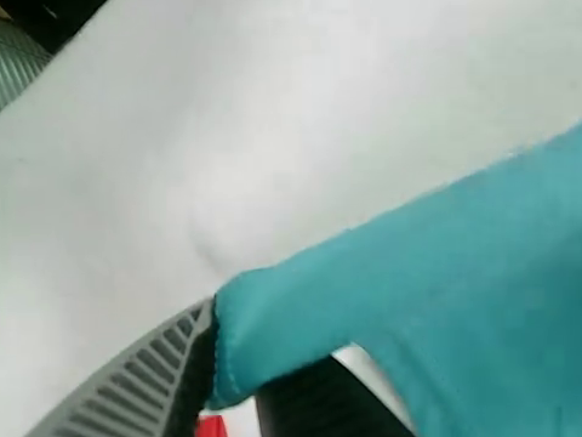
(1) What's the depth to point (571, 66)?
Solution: approximately 195 mm
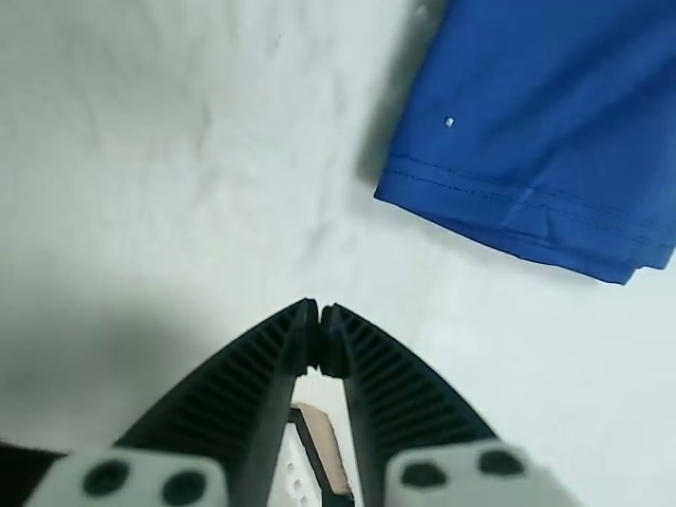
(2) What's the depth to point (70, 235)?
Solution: approximately 218 mm
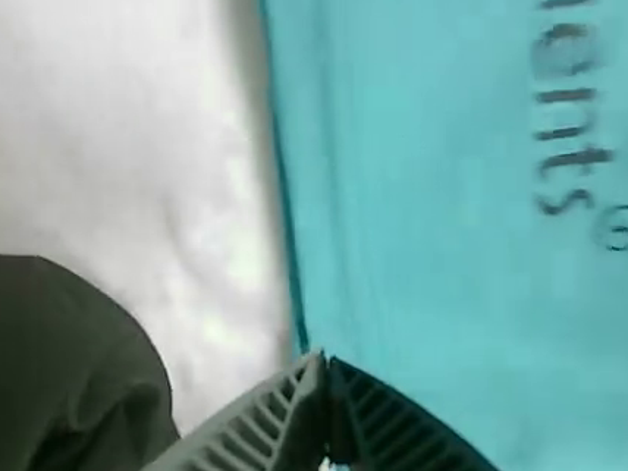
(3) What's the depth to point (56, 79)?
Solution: approximately 165 mm
